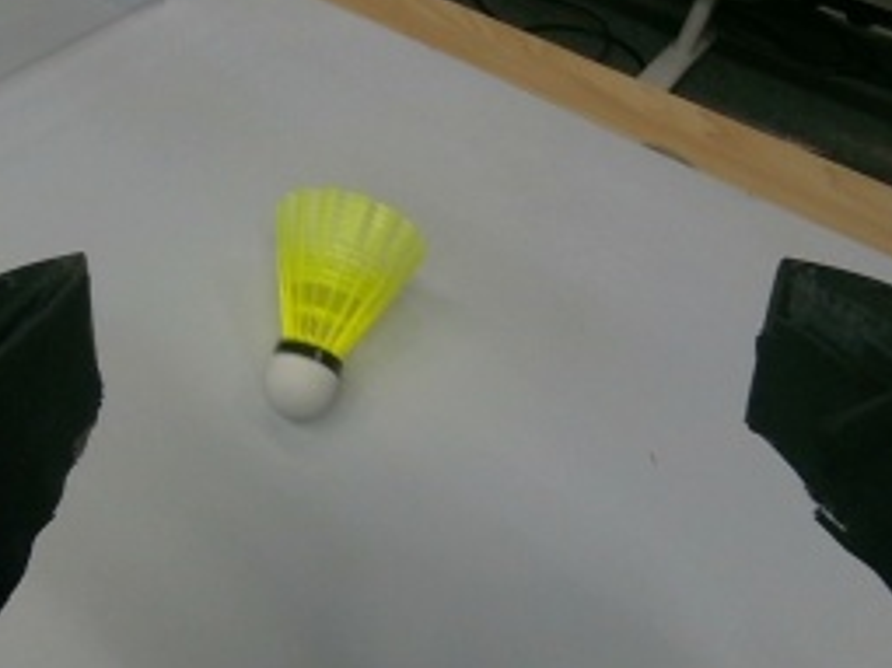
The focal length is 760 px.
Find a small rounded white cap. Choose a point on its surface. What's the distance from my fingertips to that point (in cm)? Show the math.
Where the fingertips would meet: at (405, 295), depth: about 11.2 cm
Small rounded white cap: at (299, 389), depth: about 27.3 cm
Forward = object depth - fingertip depth = 27.3 - 11.2 = 16.1 cm
Right of the fingertips: about -2.5 cm
Down from the fingertips: about 4.3 cm
Total distance = sqrt(forward^2 + right^2 + down^2) = sqrt(16.1^2 + (-2.5)^2 + 4.3^2) = 16.9 cm
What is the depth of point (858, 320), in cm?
7.4
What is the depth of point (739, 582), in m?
0.259
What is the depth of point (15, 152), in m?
0.373
